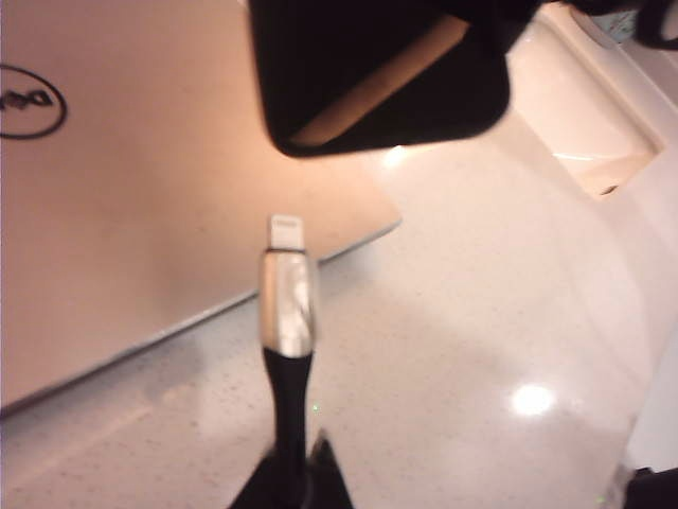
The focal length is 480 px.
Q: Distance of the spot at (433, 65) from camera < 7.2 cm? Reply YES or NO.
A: NO
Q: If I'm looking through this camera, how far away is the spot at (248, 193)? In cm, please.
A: 23.1 cm, roughly.
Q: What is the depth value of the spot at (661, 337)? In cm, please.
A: That's 42.9 cm.
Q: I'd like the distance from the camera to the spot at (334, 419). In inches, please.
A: The spot at (334, 419) sits about 8.5 in away.
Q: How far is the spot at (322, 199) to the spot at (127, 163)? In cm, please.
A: It's about 9.5 cm.
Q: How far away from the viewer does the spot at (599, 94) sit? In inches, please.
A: Maybe 31.4 in.
